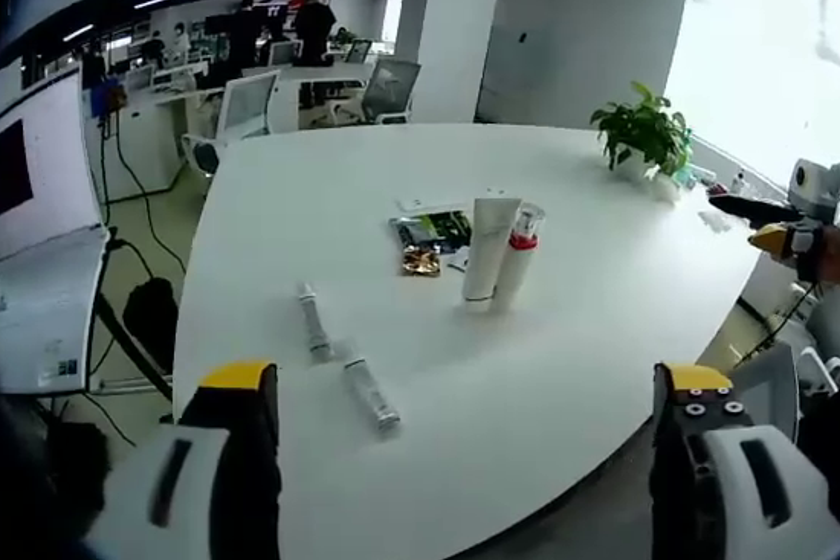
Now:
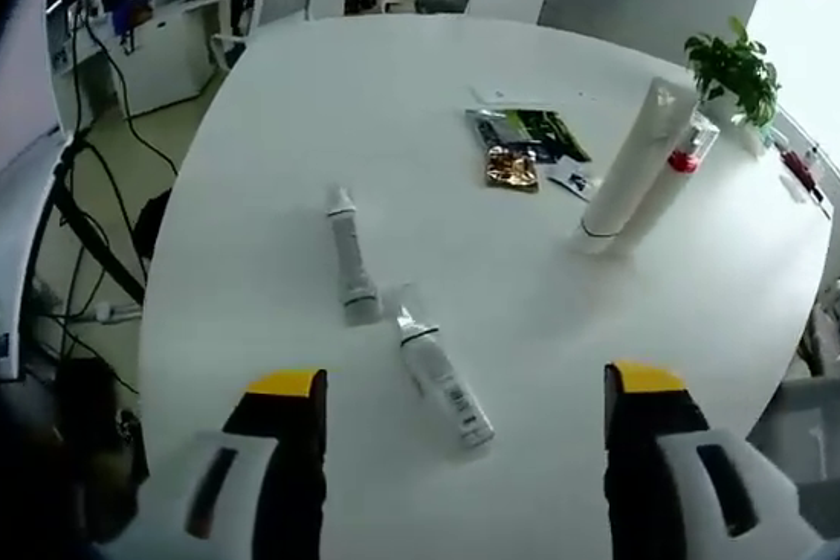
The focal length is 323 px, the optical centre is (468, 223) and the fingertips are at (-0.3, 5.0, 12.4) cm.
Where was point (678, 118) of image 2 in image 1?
[506, 215]
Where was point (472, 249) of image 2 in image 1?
[391, 316]
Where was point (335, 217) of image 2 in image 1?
[302, 300]
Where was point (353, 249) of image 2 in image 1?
[315, 318]
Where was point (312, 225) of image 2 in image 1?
[287, 305]
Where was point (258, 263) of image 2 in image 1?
[253, 330]
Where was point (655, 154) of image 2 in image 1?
[494, 243]
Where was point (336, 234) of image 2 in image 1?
[304, 310]
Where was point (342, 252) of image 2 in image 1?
[308, 320]
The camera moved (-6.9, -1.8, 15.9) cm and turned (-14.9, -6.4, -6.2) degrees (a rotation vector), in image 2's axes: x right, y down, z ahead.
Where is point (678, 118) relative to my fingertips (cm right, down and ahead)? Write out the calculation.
Same point in image 1: (506, 215)
Lens distortion: too large to triangulate
Estimated depth ~ 19.4 cm
Right of the camera ~ 15.7 cm
Down from the camera ~ -7.8 cm
Offset = (right, down, depth) - fingertips = (15.7, -7.8, 19.4) - (-0.3, 5.0, 12.4) = (16.0, -12.8, 7.0) cm
Between the fingers? no
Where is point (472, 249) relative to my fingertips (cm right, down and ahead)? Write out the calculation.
Same point in image 1: (391, 316)
Lens distortion: too large to triangulate
Estimated depth ~ 29.0 cm
Right of the camera = (x - centre x) * depth / focal length = (472 - 468) * 29.0 / 323 = 0.4 cm
Down from the camera = (y - centre y) * depth / focal length = (249 - 223) * 29.0 / 323 = 2.3 cm
Offset = (right, down, depth) - fingertips = (0.4, 2.3, 29.0) - (-0.3, 5.0, 12.4) = (0.7, -2.7, 16.6) cm
Between the fingers? no
